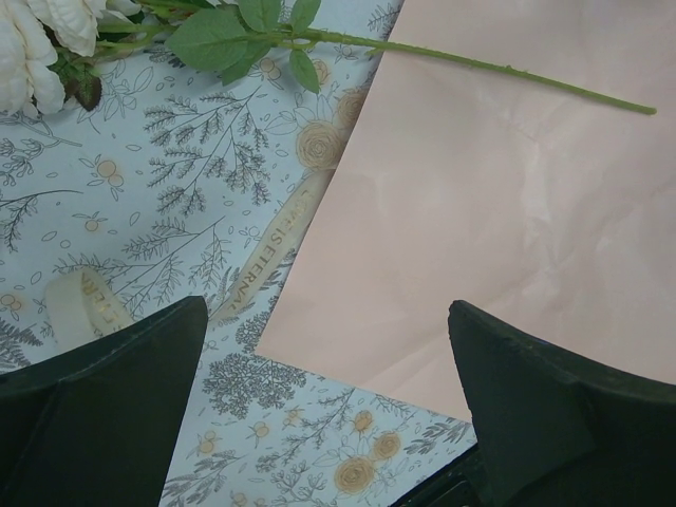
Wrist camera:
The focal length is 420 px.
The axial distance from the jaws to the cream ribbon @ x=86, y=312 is 71 mm.
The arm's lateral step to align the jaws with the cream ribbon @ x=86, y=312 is 169 mm to the left.
